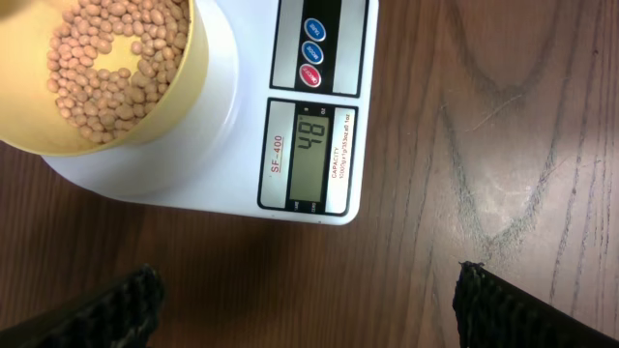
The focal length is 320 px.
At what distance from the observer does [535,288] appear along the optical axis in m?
0.192

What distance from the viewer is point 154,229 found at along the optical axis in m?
0.220

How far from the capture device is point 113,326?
78 mm

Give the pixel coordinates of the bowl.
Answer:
(184,67)

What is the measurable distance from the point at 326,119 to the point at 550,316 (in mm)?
152

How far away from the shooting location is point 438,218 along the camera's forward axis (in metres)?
0.201

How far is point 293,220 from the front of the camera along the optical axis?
0.209m

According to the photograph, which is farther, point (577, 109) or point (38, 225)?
point (38, 225)

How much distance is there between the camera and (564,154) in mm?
195

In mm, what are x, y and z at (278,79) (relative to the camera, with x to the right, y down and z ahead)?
(-21, -60, 198)

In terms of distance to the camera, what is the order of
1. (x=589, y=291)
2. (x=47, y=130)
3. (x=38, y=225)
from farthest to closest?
(x=38, y=225), (x=589, y=291), (x=47, y=130)

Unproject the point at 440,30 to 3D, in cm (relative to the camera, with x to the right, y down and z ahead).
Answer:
(8.6, -9.6, 20.7)

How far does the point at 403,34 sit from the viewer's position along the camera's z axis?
0.686ft

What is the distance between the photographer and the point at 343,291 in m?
0.204

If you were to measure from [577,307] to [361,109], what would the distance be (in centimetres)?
17.9

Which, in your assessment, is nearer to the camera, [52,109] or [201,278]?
[52,109]

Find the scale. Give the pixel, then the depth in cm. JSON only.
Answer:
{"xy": [242, 145], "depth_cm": 19.5}

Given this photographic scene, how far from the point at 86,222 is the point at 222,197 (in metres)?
0.115

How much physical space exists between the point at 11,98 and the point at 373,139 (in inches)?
7.98
